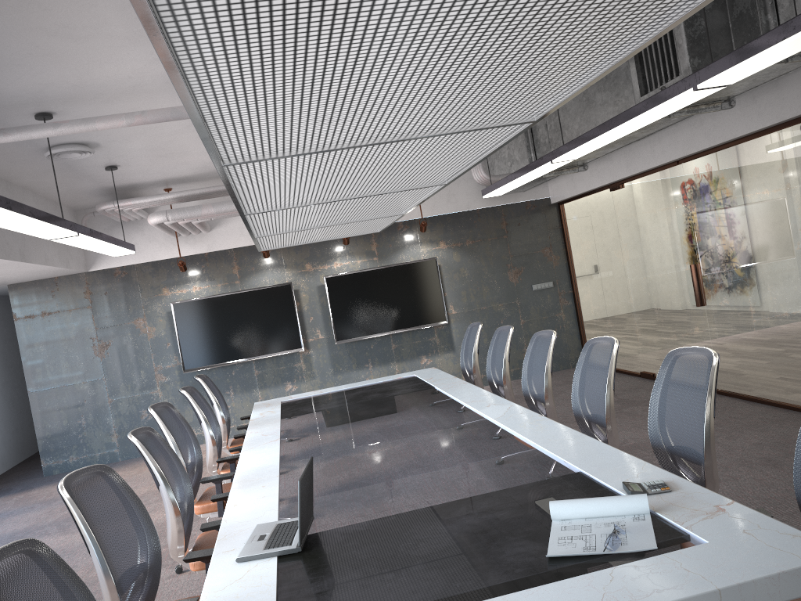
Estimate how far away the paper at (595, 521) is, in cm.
239.5
